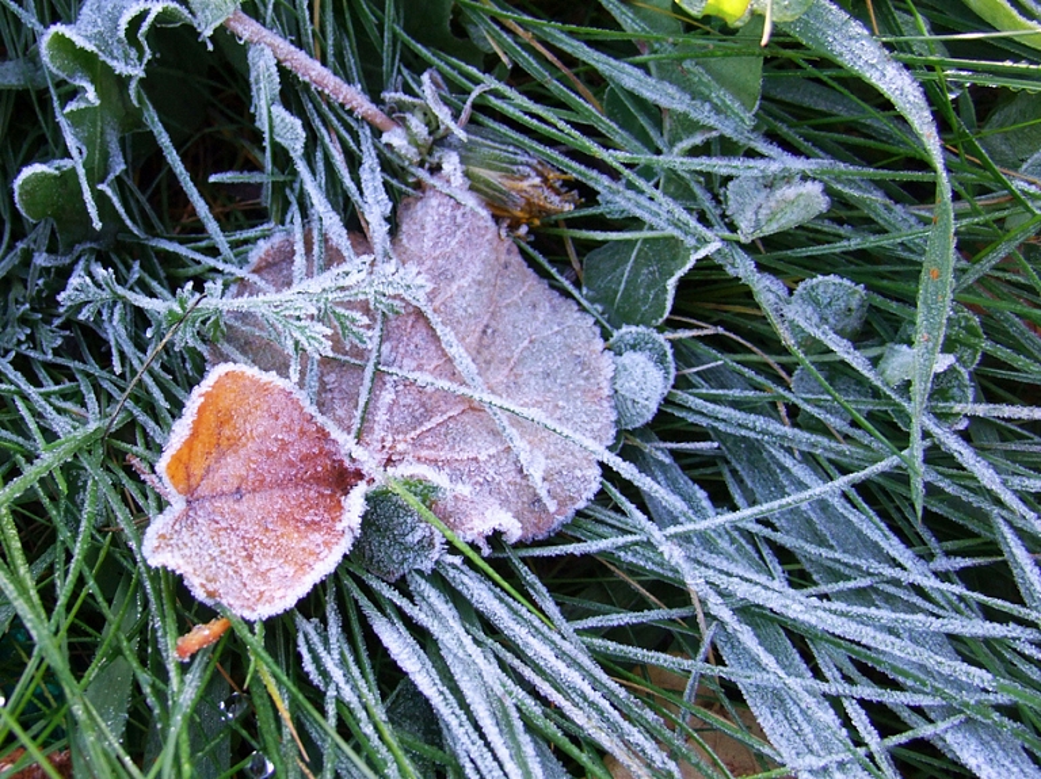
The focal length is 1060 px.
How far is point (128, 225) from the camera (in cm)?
18.0
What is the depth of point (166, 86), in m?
0.185
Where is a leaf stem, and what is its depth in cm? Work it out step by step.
Pixel: (309, 69)
Endpoints: (228, 16), (395, 129)
Size in the image = sqrt((395 - 228)^2 + (129 - 16)^2) = 202 px
True size ≈ 3.3 cm
Distance = focal length * true size / size in the image = 1060 * 3.3 / 202 = 17.3 cm
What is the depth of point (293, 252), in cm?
17.8
